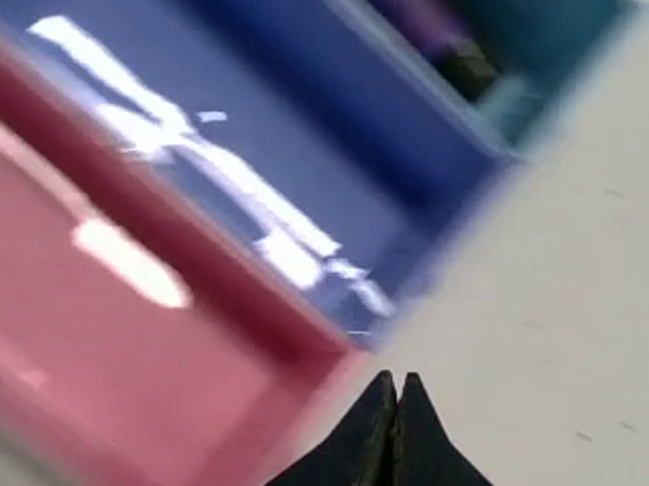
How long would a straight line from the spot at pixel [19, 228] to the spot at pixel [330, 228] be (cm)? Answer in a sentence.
The straight-line distance between the spot at pixel [19, 228] and the spot at pixel [330, 228] is 10.4 cm.

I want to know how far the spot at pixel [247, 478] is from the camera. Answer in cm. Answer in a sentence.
The spot at pixel [247, 478] lies at roughly 21.4 cm from the camera.

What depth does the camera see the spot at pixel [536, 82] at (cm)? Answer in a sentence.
Relative to the camera, the spot at pixel [536, 82] sits at a depth of 30.3 cm.

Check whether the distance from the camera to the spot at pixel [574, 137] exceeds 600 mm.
No.

